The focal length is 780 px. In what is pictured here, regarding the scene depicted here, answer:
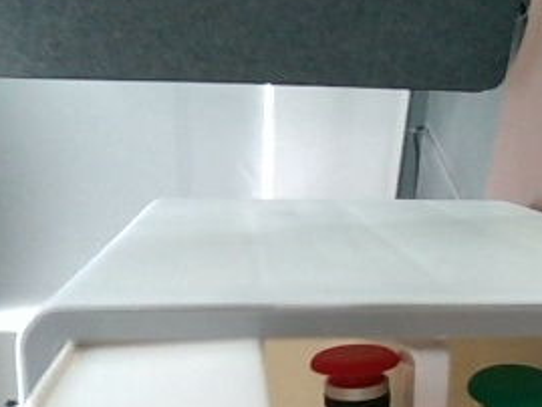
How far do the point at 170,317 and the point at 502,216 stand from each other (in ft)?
0.957

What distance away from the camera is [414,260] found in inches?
13.32

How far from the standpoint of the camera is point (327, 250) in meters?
0.365

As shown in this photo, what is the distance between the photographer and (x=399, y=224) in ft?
1.507

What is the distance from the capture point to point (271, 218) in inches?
19.09

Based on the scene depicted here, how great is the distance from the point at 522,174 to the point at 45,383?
49.1cm

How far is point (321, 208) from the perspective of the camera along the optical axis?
0.533 metres

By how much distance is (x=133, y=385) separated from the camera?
229 millimetres

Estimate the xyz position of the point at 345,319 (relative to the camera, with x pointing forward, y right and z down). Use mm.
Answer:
(256, 25, 38)

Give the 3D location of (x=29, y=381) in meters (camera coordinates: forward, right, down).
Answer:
(0.253, -0.078, 0.058)

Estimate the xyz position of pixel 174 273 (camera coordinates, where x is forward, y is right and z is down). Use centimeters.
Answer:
(31.4, -3.8, 2.8)

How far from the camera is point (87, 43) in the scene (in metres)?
2.762

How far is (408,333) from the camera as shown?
10.14 inches

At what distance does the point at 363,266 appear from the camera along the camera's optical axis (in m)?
0.329

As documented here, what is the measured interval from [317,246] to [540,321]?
140 mm
